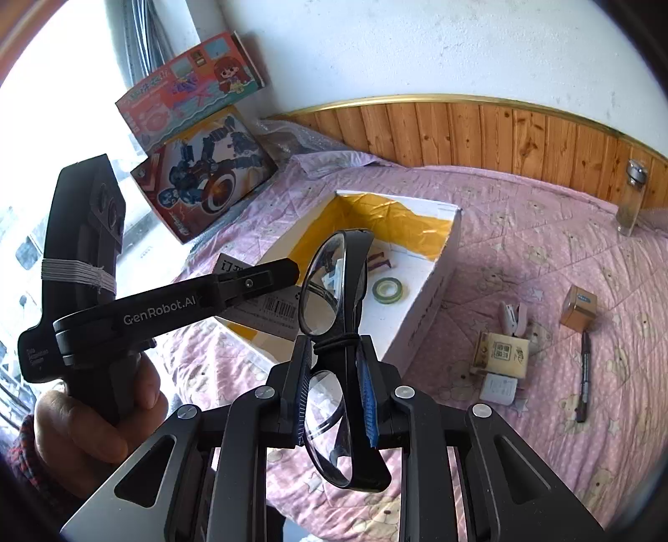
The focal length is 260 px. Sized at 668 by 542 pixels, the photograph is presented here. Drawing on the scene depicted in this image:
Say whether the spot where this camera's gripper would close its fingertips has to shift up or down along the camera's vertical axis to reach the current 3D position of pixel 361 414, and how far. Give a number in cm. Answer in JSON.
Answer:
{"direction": "down", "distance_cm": 1.9}

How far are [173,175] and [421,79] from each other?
79.6 cm

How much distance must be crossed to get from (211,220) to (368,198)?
1.921 feet

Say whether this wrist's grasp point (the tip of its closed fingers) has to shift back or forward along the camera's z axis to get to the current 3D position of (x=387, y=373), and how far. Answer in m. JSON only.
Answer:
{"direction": "back", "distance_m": 0.037}

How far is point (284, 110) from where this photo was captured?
0.834 metres

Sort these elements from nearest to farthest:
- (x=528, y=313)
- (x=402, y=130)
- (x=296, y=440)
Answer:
(x=296, y=440)
(x=528, y=313)
(x=402, y=130)

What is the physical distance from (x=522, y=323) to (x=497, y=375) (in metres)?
0.087

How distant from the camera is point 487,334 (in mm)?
281

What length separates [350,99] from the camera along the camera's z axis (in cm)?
67.3

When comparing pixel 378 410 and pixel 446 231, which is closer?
pixel 378 410

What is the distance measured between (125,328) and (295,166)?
2.781ft

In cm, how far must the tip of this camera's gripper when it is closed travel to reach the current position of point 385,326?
25.1

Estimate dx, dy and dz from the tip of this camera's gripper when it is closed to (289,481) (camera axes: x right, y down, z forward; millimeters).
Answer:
(-49, 205, 101)

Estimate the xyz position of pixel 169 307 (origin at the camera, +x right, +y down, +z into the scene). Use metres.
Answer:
(-0.060, 0.011, 0.081)

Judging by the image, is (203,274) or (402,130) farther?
(402,130)

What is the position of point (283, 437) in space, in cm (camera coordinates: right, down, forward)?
(-1.4, 4.8, 6.6)

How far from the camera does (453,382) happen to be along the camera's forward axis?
27.3 centimetres

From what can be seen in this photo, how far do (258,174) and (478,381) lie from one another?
89.2 centimetres

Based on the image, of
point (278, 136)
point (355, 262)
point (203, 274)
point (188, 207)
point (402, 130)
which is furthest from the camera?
point (278, 136)

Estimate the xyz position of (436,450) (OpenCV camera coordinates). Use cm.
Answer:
(2.7, 4.4, 5.0)

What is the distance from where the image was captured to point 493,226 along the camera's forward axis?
1.469ft

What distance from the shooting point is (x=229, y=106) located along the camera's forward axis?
2.416 ft

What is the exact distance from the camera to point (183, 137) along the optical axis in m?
0.668

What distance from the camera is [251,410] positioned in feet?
0.228

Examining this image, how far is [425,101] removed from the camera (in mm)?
547

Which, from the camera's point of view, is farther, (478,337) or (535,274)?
(535,274)

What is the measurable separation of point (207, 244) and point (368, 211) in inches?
18.66
